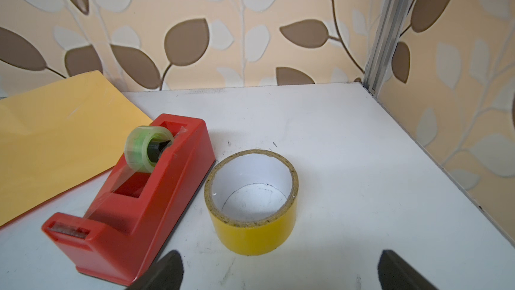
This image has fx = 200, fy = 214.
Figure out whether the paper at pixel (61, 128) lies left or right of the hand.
Relative to my fingers, the paper at pixel (61, 128) is on my left.
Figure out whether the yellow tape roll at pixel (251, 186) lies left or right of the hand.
Relative to my fingers, the yellow tape roll at pixel (251, 186) is on my left.
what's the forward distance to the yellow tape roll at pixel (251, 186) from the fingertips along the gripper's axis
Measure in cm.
In the pointing direction, the distance still to close between the jaws and the yellow tape roll at pixel (251, 186) is 13.8 centimetres.
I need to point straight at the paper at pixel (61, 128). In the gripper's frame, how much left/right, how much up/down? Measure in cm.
In gripper coordinates, pointing the fingers straight at the paper at pixel (61, 128) calls for a shift of 35.4 centimetres left and 3.2 centimetres down.
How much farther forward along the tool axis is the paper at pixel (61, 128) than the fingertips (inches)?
Projected onto the approach axis, the distance from the fingertips to the paper at pixel (61, 128) comes to 9.7 inches.
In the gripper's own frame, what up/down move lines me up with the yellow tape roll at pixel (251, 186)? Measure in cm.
The gripper's vertical error to the yellow tape roll at pixel (251, 186), expressed in its own frame, is 6.3 centimetres down.
